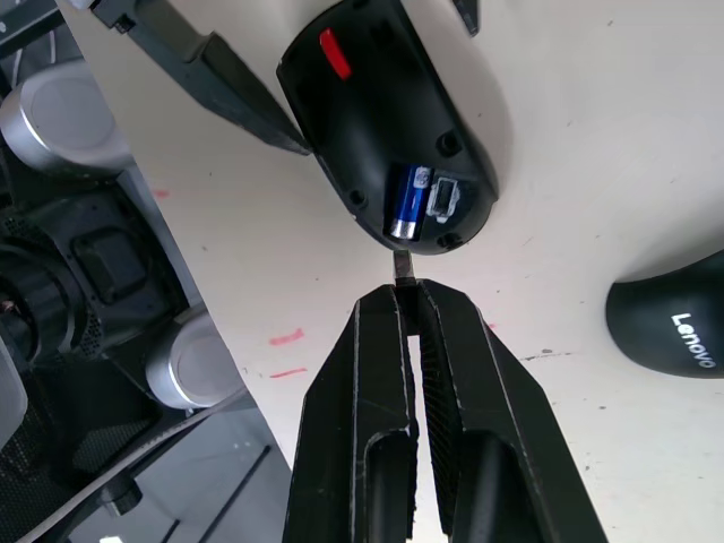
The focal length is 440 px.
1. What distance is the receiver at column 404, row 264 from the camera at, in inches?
4.9 in
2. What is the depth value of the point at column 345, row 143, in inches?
6.8 in
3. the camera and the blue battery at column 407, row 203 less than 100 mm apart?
no
